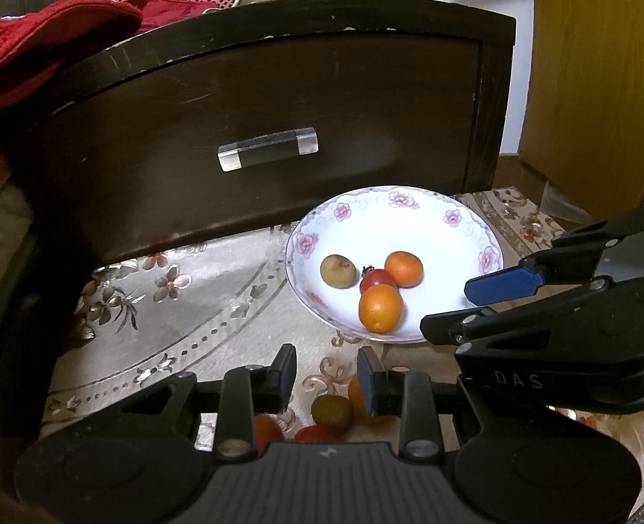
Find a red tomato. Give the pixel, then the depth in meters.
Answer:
(316, 433), 0.163 meters

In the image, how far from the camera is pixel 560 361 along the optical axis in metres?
0.064

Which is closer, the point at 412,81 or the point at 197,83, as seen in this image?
the point at 197,83

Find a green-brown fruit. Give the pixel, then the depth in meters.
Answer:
(331, 412), 0.174 meters

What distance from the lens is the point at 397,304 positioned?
0.671ft

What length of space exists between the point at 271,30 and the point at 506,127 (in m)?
0.795

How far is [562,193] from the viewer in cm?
65.4

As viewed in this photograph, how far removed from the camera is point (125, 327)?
10.15 inches

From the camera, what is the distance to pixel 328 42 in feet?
0.744

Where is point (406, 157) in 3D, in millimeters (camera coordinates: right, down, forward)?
(90, -112, 320)

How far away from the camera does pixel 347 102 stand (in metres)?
0.269

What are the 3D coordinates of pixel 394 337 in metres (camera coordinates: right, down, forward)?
(0.047, 0.049, 0.199)

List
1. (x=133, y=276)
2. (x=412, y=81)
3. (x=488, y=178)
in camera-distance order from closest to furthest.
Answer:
(x=412, y=81)
(x=133, y=276)
(x=488, y=178)

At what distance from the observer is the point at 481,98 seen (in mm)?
279

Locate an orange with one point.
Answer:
(357, 394)

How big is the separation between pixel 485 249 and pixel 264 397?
226mm

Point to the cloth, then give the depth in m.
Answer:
(221, 297), 0.276 m

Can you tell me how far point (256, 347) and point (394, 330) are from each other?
10.5 centimetres

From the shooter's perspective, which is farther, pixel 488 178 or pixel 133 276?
pixel 488 178

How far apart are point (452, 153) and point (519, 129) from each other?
657mm

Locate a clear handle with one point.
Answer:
(268,149)

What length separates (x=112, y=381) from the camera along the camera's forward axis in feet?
0.705
